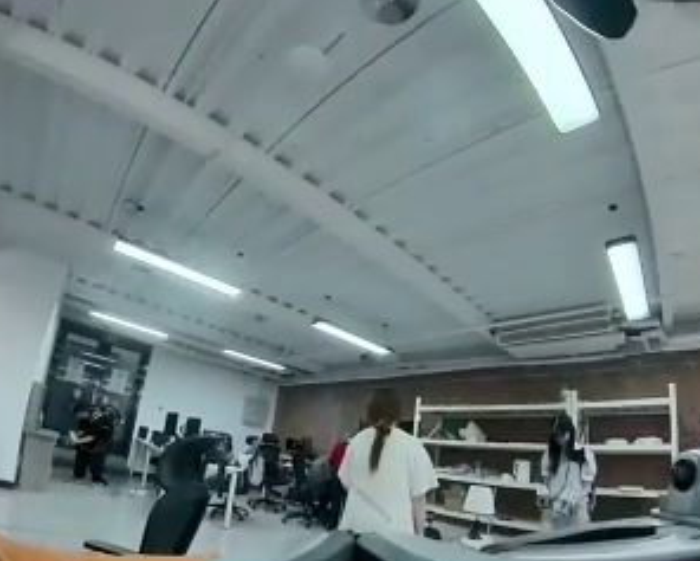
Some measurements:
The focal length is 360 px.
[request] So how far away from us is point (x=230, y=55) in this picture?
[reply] 1.73 m.
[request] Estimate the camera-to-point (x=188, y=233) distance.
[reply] 3.30 m.
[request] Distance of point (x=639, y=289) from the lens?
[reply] 2.24 m.
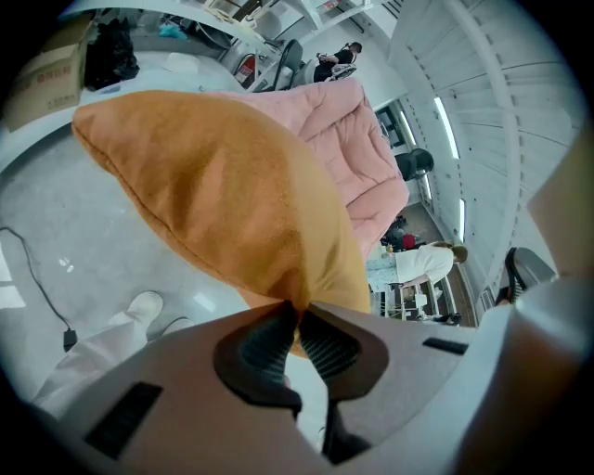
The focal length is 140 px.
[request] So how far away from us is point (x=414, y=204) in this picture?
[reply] 4.39 m.
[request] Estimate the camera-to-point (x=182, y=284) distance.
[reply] 0.50 m.
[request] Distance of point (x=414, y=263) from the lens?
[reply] 1.35 m.
